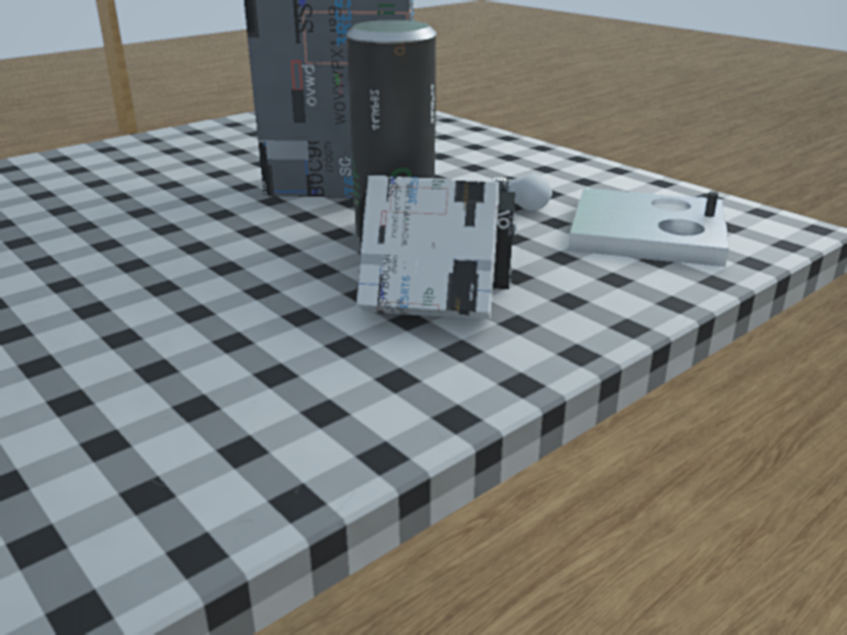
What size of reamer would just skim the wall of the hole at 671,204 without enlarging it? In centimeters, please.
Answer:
2.7
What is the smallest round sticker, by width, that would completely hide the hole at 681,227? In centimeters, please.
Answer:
3.0
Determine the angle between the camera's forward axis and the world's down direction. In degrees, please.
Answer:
62
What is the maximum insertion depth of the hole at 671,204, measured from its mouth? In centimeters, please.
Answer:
0.4
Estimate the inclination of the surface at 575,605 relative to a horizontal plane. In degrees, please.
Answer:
0
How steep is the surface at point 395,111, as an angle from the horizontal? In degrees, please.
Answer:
90
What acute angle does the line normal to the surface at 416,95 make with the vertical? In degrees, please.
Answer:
90
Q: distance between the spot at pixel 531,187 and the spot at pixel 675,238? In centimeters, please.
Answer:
11.0
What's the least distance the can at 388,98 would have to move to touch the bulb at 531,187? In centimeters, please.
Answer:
6.1
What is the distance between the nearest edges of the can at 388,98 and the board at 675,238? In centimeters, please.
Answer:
8.8
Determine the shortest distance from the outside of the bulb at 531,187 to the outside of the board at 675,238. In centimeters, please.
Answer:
2.0
